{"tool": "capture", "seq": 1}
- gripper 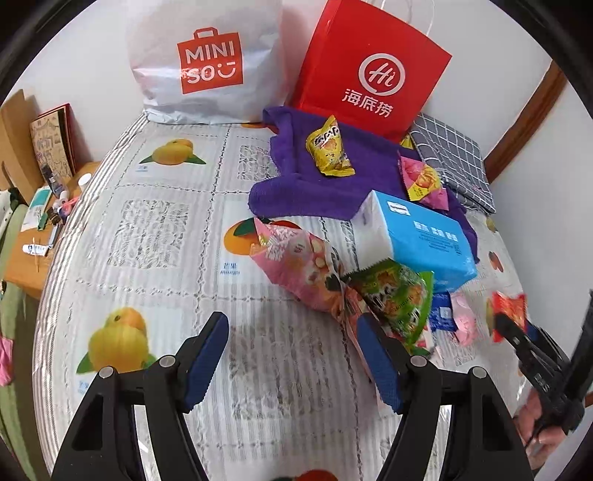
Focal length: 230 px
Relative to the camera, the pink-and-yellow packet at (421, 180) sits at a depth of 31.5cm.
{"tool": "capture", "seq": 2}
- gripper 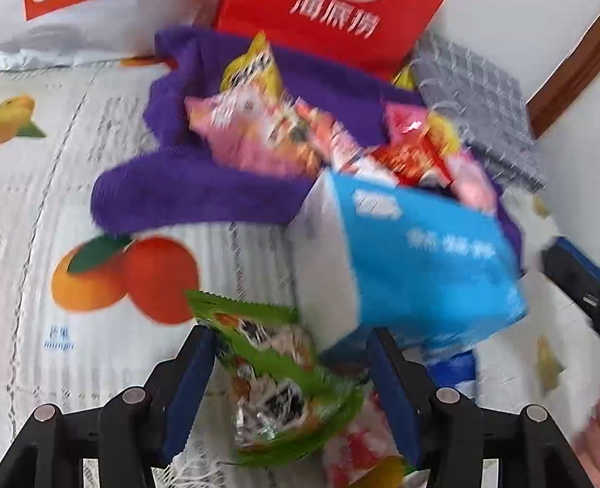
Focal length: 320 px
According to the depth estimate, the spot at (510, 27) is 38.4cm from the camera.
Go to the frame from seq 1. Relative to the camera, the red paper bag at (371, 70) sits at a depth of 25.9cm.
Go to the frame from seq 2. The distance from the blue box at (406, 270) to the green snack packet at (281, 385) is 7.7cm.
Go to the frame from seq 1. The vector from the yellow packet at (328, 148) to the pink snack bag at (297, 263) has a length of 19.1cm.
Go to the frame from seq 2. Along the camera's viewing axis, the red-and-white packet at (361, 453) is 12.7cm out.
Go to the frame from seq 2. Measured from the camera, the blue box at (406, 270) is 14.5cm away.
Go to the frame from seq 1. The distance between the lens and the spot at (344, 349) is 18.2cm.
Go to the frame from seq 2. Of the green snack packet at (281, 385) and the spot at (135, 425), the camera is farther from the green snack packet at (281, 385).
